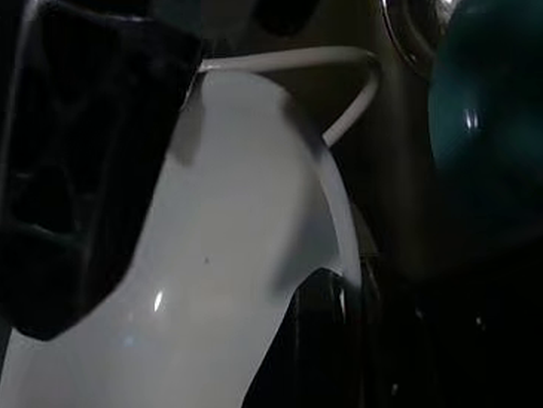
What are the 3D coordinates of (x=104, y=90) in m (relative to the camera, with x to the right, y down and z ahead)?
(-0.021, -0.014, 0.077)

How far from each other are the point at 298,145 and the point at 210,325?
0.07 m

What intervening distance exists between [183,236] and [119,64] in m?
0.11

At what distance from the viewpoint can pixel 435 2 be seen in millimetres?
484

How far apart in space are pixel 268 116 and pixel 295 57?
21.6cm

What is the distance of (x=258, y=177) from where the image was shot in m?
0.15

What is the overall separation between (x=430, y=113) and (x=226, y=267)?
1.044 feet

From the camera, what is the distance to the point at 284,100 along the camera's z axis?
0.13m

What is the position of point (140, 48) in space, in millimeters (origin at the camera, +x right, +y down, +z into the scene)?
(-17, -20, 79)

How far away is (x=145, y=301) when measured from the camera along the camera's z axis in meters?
0.19

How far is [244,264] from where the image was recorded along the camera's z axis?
0.536 ft

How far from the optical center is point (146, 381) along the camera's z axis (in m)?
0.19

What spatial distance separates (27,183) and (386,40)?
1.673 feet

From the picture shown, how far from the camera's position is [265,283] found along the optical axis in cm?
15.8

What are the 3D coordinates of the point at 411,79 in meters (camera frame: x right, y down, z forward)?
(0.126, -0.112, 0.535)

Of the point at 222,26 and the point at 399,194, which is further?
the point at 399,194

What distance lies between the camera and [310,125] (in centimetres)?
12.4

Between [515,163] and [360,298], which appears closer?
[360,298]

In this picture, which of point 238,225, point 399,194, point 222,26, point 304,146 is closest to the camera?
point 222,26

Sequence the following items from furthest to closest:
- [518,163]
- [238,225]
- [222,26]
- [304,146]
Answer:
[518,163] → [238,225] → [304,146] → [222,26]

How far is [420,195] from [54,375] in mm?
350

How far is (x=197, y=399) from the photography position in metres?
0.18

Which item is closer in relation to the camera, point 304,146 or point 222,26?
point 222,26
